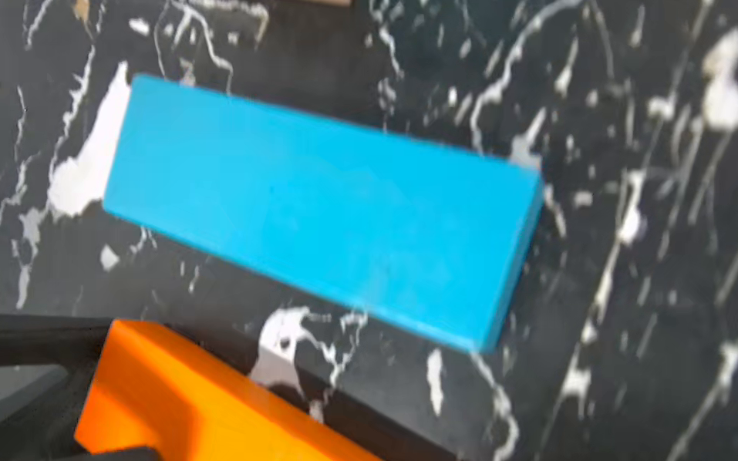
Depth difference? the surface at x=150, y=65 vs. the surface at x=475, y=435. 5 centimetres
Can you tell how far the surface at x=254, y=387 is from the camera? 10 centimetres
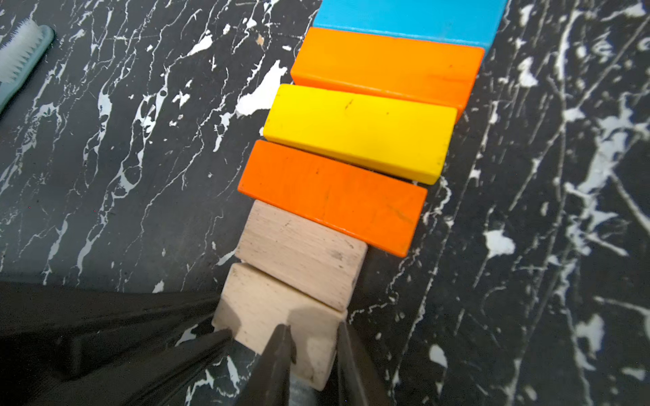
Can you tell how far the surface at x=365, y=139 is from the camera? 10 centimetres
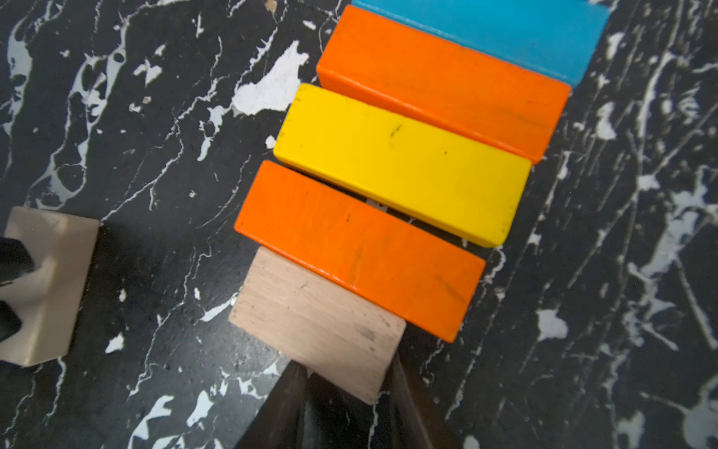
Can you tell how far the surface at x=263, y=335 is from the camera? 9 centimetres
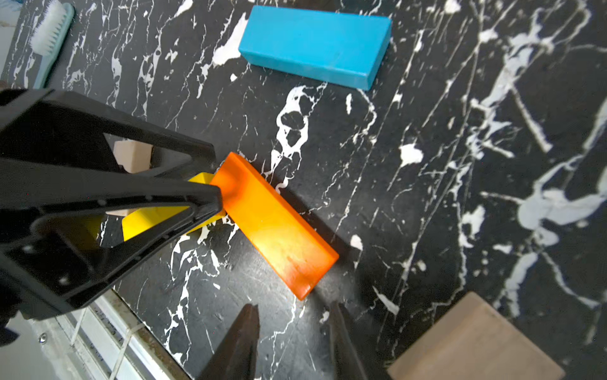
Can you tell how far the surface at x=430, y=91 is from the camera? 11 centimetres
